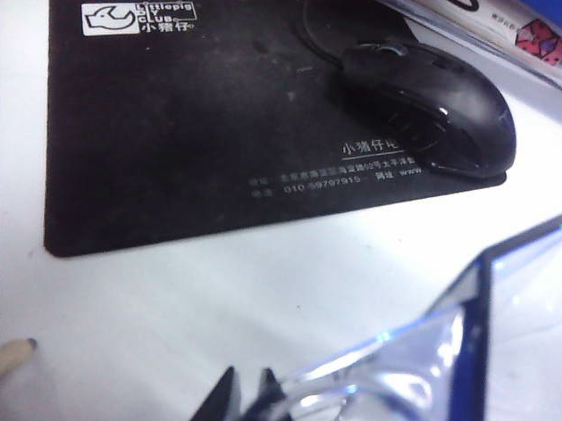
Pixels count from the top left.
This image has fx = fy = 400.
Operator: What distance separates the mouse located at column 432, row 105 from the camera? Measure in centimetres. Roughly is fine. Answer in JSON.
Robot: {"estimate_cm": 22}
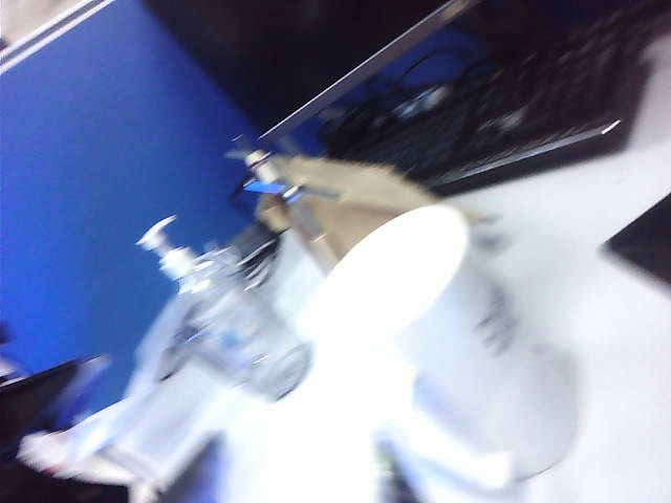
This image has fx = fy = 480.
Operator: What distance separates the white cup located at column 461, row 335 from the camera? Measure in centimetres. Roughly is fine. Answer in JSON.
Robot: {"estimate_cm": 19}
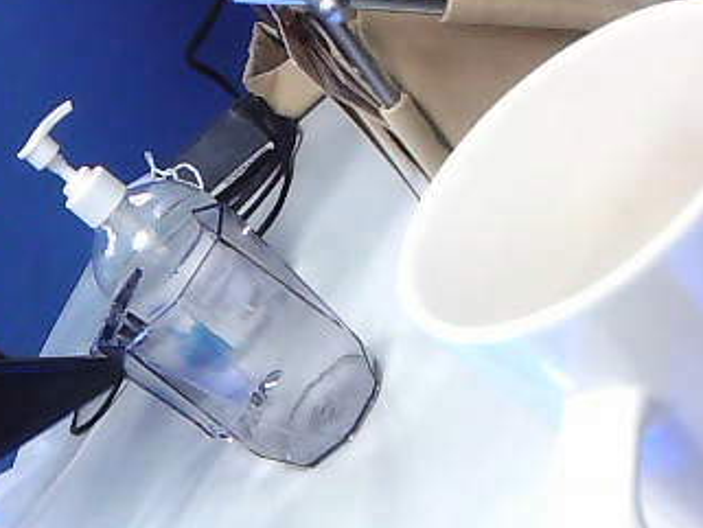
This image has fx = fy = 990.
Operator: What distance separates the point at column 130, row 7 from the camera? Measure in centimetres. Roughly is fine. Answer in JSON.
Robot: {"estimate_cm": 77}
